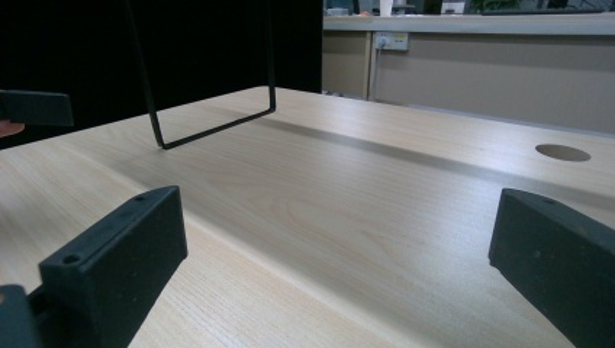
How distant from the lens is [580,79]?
1.157 metres

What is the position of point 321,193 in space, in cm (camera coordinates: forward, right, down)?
(27.1, 1.3, 1.6)

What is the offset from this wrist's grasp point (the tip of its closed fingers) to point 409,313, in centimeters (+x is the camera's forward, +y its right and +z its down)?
(5.0, 4.5, 6.4)

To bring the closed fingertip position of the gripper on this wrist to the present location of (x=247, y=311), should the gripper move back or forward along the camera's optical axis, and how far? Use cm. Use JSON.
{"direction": "forward", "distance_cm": 5.3}

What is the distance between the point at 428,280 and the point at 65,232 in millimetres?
251

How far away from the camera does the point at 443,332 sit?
0.498 feet

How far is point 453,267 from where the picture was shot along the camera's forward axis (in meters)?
0.190

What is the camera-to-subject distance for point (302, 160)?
13.06 inches

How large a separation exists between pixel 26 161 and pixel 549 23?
1519 mm

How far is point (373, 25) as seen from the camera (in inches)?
60.55

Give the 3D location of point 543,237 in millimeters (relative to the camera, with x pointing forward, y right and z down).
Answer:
(83, 63, 16)

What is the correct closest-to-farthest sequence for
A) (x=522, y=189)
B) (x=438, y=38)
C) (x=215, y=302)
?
(x=215, y=302), (x=522, y=189), (x=438, y=38)

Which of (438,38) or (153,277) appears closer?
(153,277)

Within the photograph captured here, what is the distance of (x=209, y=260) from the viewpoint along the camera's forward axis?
200 millimetres

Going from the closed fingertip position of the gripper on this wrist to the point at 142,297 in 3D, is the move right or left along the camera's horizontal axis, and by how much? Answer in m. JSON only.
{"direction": "left", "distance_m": 0.046}

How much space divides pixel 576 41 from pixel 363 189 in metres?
1.350

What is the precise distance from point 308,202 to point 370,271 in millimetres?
87

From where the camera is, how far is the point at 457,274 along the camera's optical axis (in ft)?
0.607

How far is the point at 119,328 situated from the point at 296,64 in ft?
4.702

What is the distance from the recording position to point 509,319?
157mm

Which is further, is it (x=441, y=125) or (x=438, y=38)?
(x=438, y=38)

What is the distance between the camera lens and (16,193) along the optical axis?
0.277 metres

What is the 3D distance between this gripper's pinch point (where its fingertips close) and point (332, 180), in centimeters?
18.0

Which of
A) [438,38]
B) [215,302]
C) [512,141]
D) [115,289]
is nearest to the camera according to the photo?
[115,289]

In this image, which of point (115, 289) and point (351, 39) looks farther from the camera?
point (351, 39)

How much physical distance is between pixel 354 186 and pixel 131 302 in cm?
23.1

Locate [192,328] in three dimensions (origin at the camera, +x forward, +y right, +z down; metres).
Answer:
(0.156, -0.057, 0.076)
